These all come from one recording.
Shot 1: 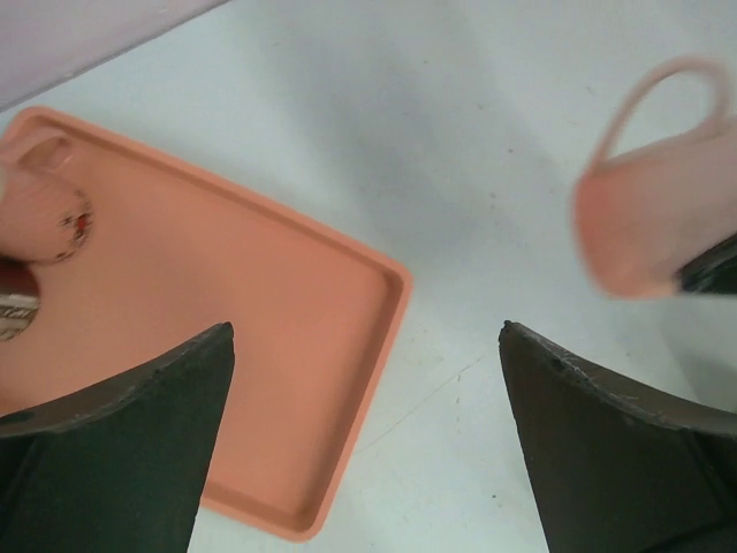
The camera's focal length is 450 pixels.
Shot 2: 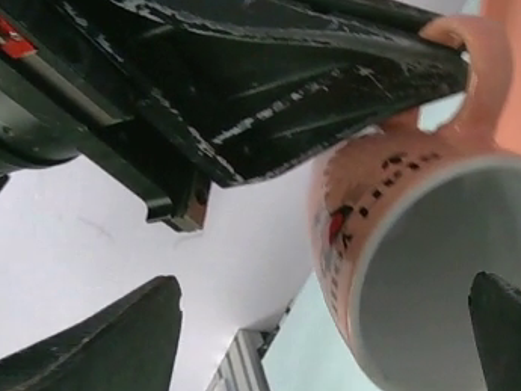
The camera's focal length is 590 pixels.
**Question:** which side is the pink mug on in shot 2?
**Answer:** Right.

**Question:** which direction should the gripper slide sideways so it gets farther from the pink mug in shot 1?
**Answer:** Right.

